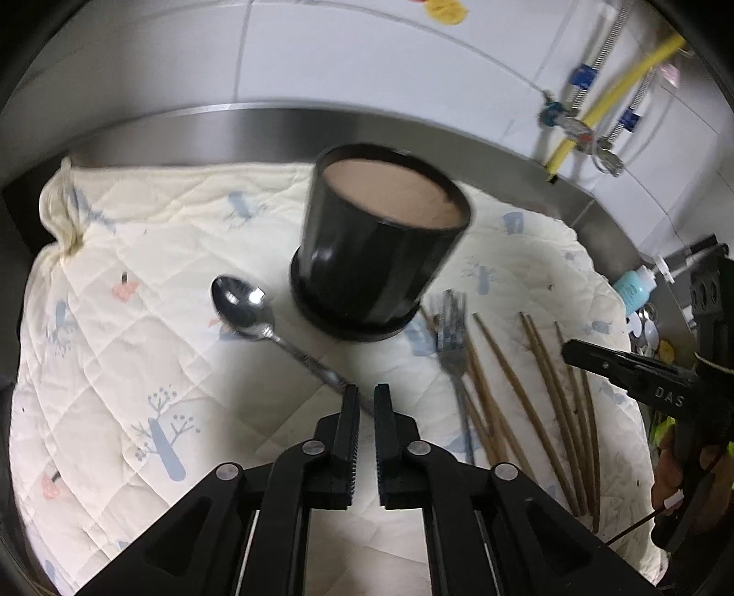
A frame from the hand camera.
Input: Checking: how far is the point at x=504, y=395 from my camera right now?
Output: about 227 mm
Input: Checking: how far is the point at x=169, y=225 from my camera right now?
Output: about 222 mm
Input: Checking: how far is the point at x=330, y=404 from my camera right now?
Output: about 186 mm
Input: Checking: how far is the point at x=531, y=531 from my camera right now?
Output: about 41 mm
Input: Checking: how far is the point at x=539, y=220 from my camera right now?
Output: about 388 mm
